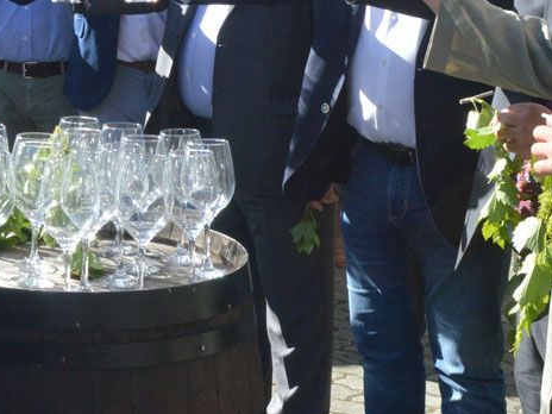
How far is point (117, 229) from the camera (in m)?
2.40
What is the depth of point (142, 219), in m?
2.41
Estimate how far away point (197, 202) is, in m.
2.42
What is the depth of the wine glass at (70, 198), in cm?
235.4
